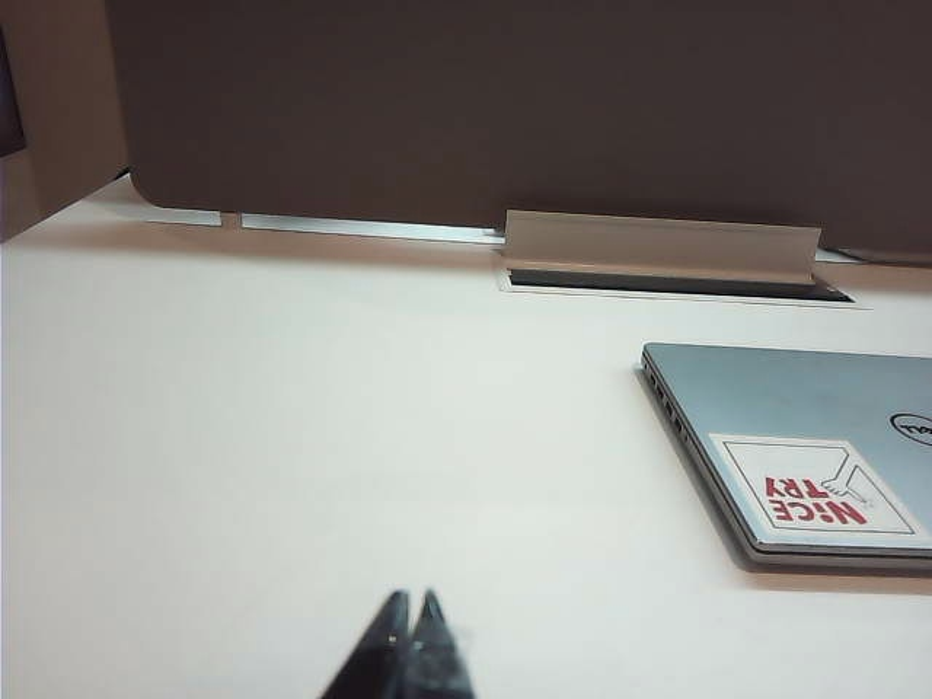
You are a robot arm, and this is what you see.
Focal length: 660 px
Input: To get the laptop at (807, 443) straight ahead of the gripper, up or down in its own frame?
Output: The gripper should go down.
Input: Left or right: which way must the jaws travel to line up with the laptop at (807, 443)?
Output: Going by the photo, right.
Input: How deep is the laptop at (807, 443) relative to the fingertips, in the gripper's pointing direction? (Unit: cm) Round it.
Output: That'd be 27 cm.
